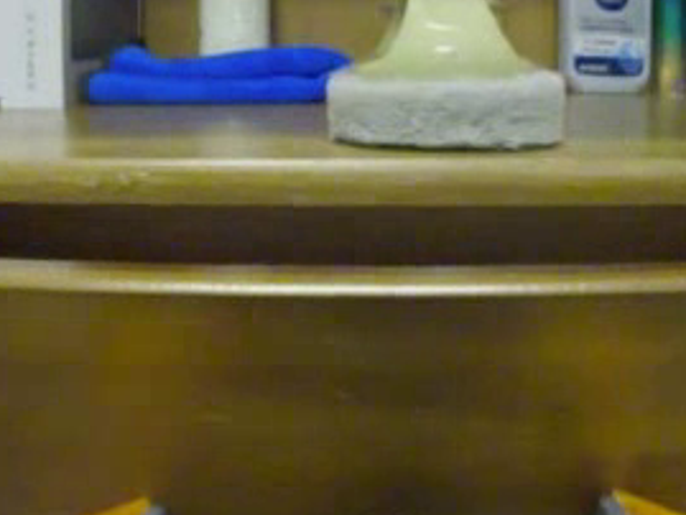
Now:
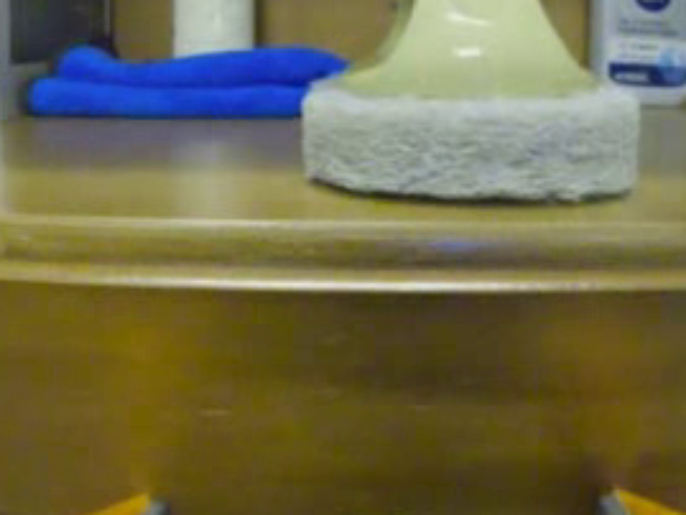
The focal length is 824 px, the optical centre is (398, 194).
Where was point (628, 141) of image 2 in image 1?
[555, 108]
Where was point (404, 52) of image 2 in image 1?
[397, 49]
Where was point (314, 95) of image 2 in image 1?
[333, 80]
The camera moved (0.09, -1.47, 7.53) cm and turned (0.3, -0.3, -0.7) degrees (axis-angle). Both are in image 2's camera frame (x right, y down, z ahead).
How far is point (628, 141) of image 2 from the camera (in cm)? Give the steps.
In image 1: (555, 108)
Lens distortion: too large to triangulate
Depth by eye ≈ 15.6 cm
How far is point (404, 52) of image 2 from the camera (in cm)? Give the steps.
In image 1: (397, 49)
Lens distortion: too large to triangulate
Depth by eye ≈ 16.3 cm
